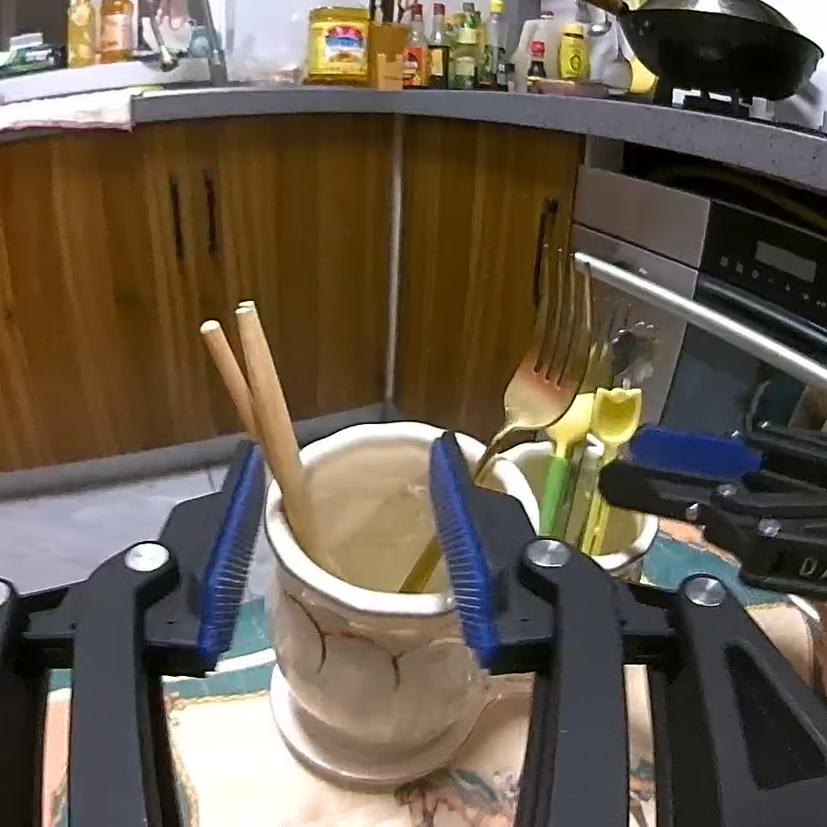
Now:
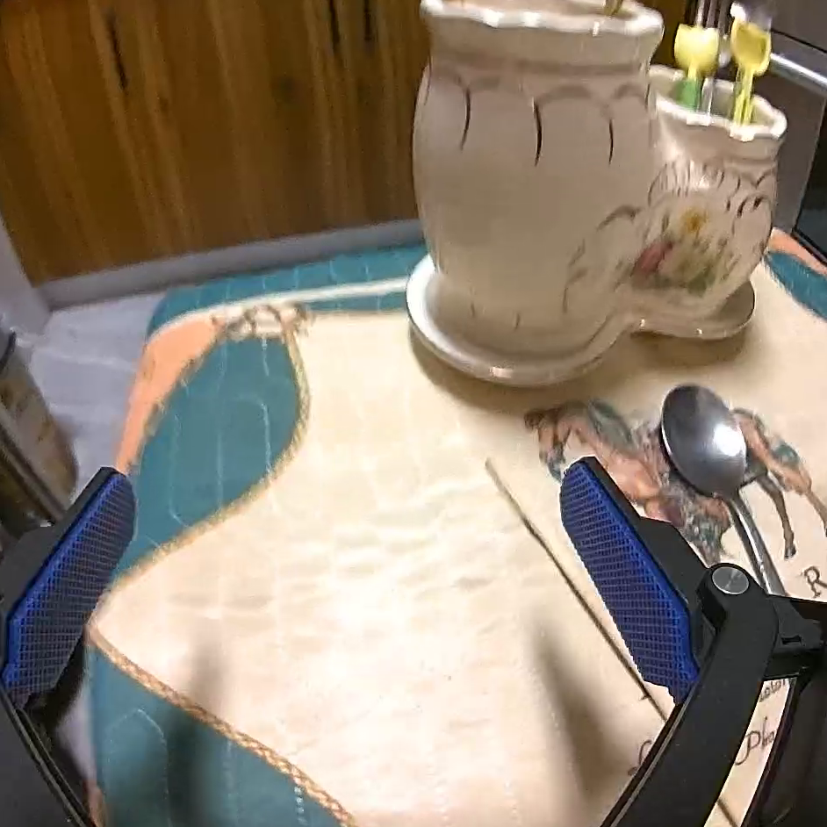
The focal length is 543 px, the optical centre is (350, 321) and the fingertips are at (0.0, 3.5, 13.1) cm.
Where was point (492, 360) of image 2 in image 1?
[359, 766]
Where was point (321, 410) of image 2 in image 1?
[206, 809]
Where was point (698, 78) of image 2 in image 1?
[566, 454]
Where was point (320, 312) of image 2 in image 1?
[190, 700]
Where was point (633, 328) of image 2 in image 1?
[493, 702]
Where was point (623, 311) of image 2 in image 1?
[484, 693]
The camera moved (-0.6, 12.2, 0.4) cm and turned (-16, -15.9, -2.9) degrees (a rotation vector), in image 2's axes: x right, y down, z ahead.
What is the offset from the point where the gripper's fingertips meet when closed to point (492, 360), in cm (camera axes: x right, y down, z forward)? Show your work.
Same point in image 1: (359, 766)
Lens distortion: too large to triangulate
Depth ≈ 21.0 cm
Right of the camera = (x - centre x) * depth / focal length = (492 - 350) * 21.0 / 543 = 5.5 cm
Down from the camera = (y - centre y) * depth / focal length = (360 - 321) * 21.0 / 543 = 1.5 cm
From the fingertips = (right, down, depth) - fingertips = (5.5, 1.5, 21.0) - (0.0, 3.5, 13.1) = (5.5, -2.0, 7.9) cm
Between the fingers? no
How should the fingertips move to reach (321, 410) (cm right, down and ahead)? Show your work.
Same point in image 1: (206, 809)
Lens distortion: too large to triangulate
Depth ≈ 22.3 cm
Right of the camera = (x - centre x) * depth / focal length = (321 - 350) * 22.3 / 543 = -1.2 cm
Down from the camera = (y - centre y) * depth / focal length = (410 - 321) * 22.3 / 543 = 3.7 cm
From the fingertips = (right, down, depth) - fingertips = (-1.2, 3.7, 22.3) - (0.0, 3.5, 13.1) = (-1.2, 0.2, 9.2) cm
Between the fingers? no
